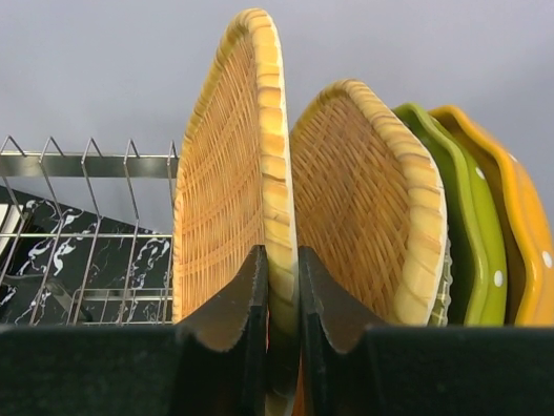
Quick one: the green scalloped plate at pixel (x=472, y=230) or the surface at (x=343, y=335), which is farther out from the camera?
green scalloped plate at pixel (x=472, y=230)
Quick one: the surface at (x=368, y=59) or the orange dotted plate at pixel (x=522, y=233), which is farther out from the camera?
surface at (x=368, y=59)
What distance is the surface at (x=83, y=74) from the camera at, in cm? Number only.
47.0
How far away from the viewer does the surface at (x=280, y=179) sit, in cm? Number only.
13.3
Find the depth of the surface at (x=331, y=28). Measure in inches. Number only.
13.9
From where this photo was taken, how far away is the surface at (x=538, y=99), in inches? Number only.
13.9
